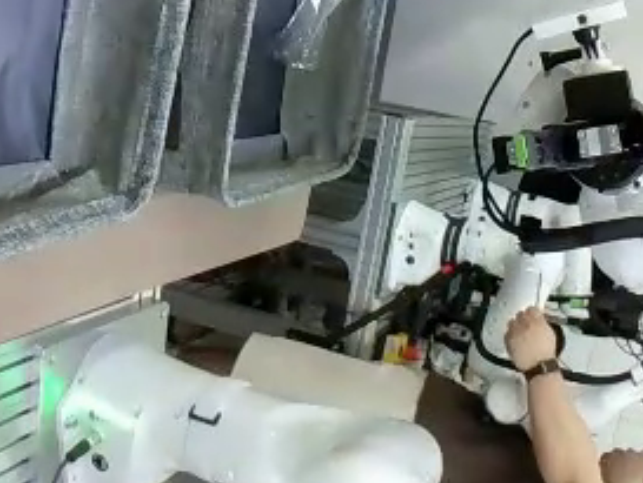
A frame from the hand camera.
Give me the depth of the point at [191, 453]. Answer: ~33.9 in
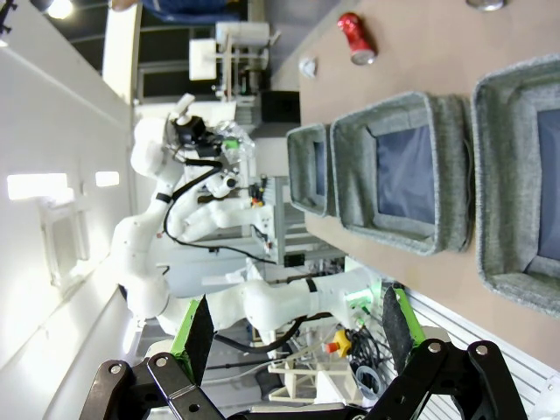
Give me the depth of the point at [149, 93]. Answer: ~216.8 in
